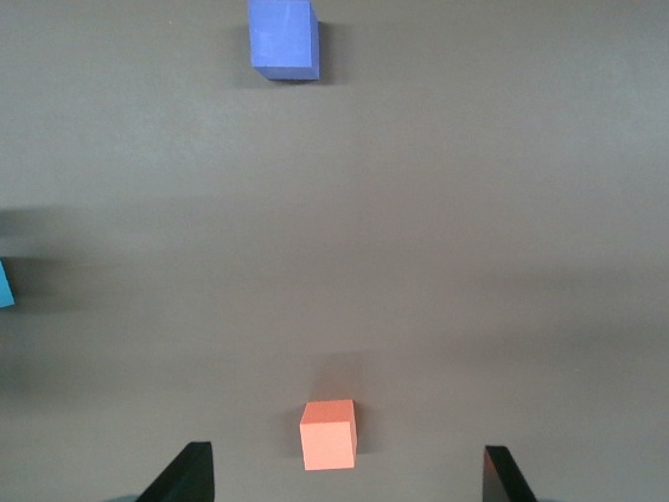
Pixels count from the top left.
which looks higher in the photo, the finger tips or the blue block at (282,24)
The blue block at (282,24) is higher in the photo.
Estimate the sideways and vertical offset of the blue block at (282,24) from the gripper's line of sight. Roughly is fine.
Jog 3 inches to the left and 11 inches up.
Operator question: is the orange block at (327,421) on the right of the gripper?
no
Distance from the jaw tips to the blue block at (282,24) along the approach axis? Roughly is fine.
About 12 inches, forward only.
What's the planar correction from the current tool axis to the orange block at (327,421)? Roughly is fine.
In the tool frame, pointing the fingers straight at the orange block at (327,421) calls for a shift of 2 inches to the left and 6 inches down.
